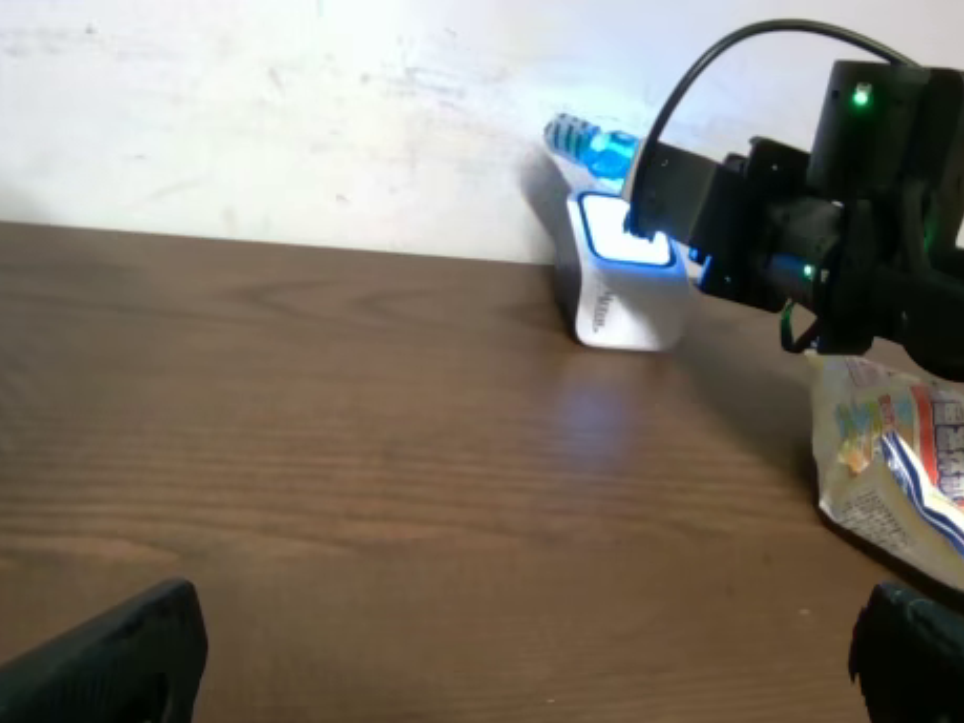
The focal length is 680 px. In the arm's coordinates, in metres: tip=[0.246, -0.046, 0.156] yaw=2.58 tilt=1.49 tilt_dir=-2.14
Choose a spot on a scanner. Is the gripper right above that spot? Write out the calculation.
Scanner: pixel (620, 270)
Going straight down, the gripper lands: below the image
Offset right in the image ≈ 0.086 m
Offset up in the image ≈ 0.404 m
Image right, in the arm's axes = (cos(yaw), sin(yaw)) = (cos(2.58), sin(2.58)) = (-0.846, 0.533)
Image up, in the arm's axes = (-sin(yaw), cos(yaw)) = (-0.533, -0.846)
Move = offset right × image right + offset up × image up = 0.086 × (-0.846, 0.533) + 0.404 × (-0.533, -0.846) = (-0.288, -0.296) m
New position = tip + move = (0.246, -0.046) + (-0.288, -0.296) = (-0.042, -0.342) m
Length of the move = √((-0.288)² + (-0.296)²) = 0.413 m
Lined up (within 0.02 m)? 0.413 ≥ 0.02, so no
